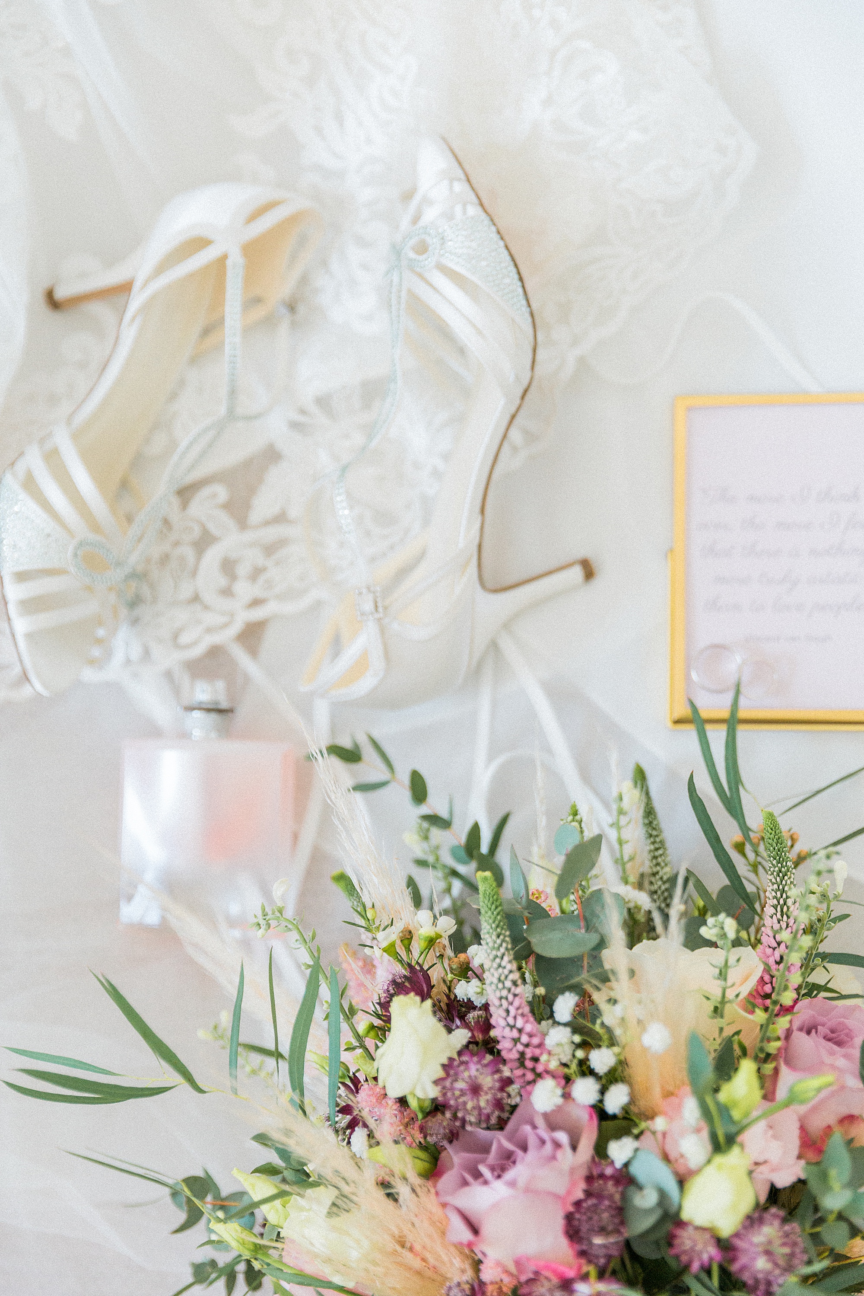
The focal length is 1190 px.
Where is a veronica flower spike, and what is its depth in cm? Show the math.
Pixel: (510, 994)
Edge pixels: (479, 873), (531, 1082)
Apparent size = √((531 - 479)² + (1082 - 873)²) = 215 px
Real size ≈ 6.7 cm
Distance from the camera = focal length · real size / apparent size = 1190 · 6.7 / 215 = 37.1 cm
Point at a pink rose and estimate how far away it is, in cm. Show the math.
Pixel: (518, 1183)
Edge pixels: (470, 1246), (579, 1106)
Apparent size = √((579 - 470)² + (1246 - 1106)²) = 177 px
Real size ≈ 5.3 cm
Distance from the camera = focal length · real size / apparent size = 1190 · 5.3 / 177 = 35.6 cm
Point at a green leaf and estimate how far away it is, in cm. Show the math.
Pixel: (95, 1086)
Edge pixels: (17, 1068), (175, 1087)
Apparent size = √((175 - 17)² + (1087 - 1068)²) = 159 px
Real size ≈ 5.6 cm
Distance from the camera = focal length · real size / apparent size = 1190 · 5.6 / 159 = 41.9 cm
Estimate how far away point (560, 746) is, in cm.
60.0
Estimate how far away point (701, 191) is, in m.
0.598
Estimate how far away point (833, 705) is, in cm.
58.8
